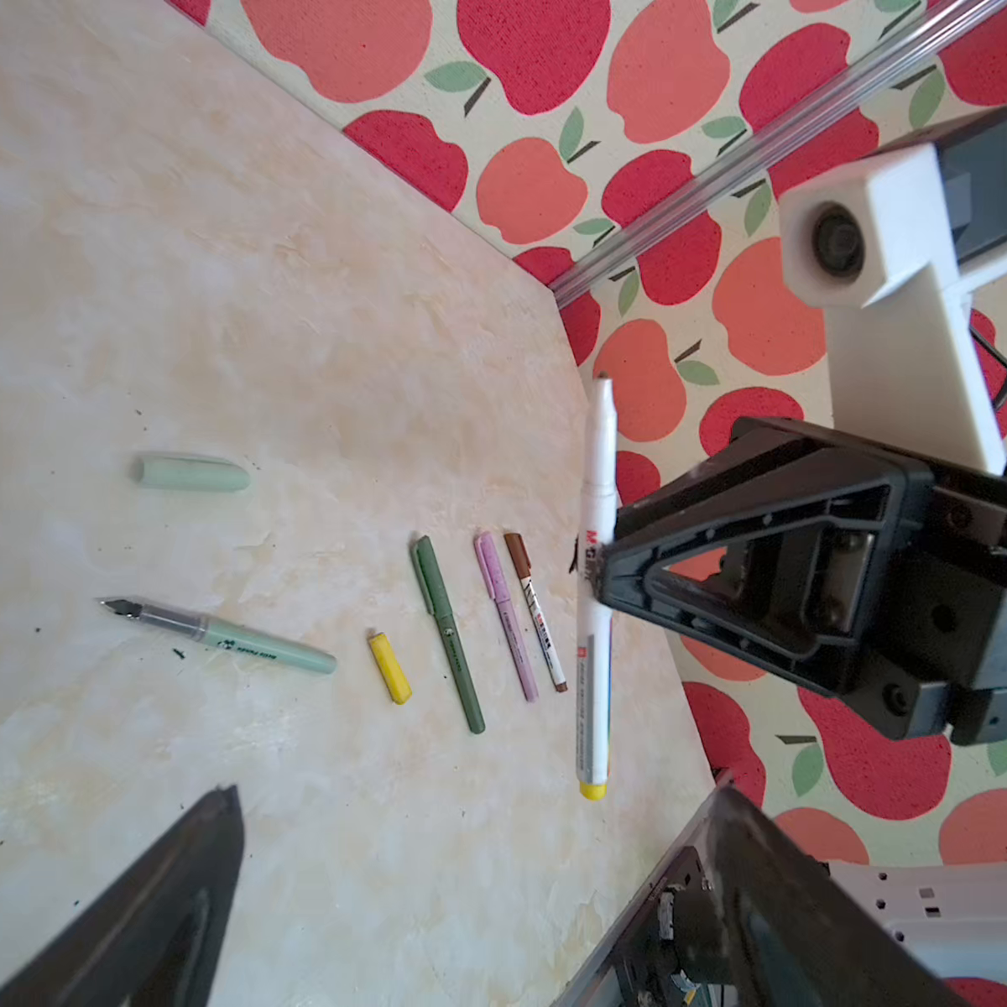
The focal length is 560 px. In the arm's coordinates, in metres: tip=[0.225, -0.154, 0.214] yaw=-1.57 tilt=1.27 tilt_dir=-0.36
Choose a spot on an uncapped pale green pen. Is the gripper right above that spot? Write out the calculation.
Uncapped pale green pen: at (239, 636)
Spot straight below the gripper: (43, 891)
Offset right in the image ≈ 0.044 m
Offset up in the image ≈ 0.101 m
Image right, in the arm's axes = (cos(yaw), sin(yaw)) = (cos(-1.57), sin(-1.57)) = (0.001, -1.000)
Image up, in the arm's axes = (-sin(yaw), cos(yaw)) = (1.000, 0.001)
Move = offset right × image right + offset up × image up = 0.044 × (0.001, -1.000) + 0.101 × (1.000, 0.001) = (0.101, -0.044) m
Target = tip + move = (0.225, -0.154) + (0.101, -0.044) = (0.326, -0.198) m
Distance to move = √(0.101² + (-0.044)²) = 0.110 m
Lined up (within 0.02 m)? 0.110 ≥ 0.02, so no
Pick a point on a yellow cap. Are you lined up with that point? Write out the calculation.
Yellow cap: at (390, 668)
Spot straight below the gripper: (43, 891)
Offset right in the image ≈ 0.147 m
Offset up in the image ≈ 0.115 m
Image right, in the arm's axes = (cos(yaw), sin(yaw)) = (cos(-1.57), sin(-1.57)) = (0.001, -1.000)
Image up, in the arm's axes = (-sin(yaw), cos(yaw)) = (1.000, 0.001)
Move = offset right × image right + offset up × image up = 0.147 × (0.001, -1.000) + 0.115 × (1.000, 0.001) = (0.115, -0.147) m
Target = tip + move = (0.225, -0.154) + (0.115, -0.147) = (0.340, -0.301) m
Distance to move = √(0.115² + (-0.147)²) = 0.187 m
Lined up (within 0.02 m)? 0.187 ≥ 0.02, so no
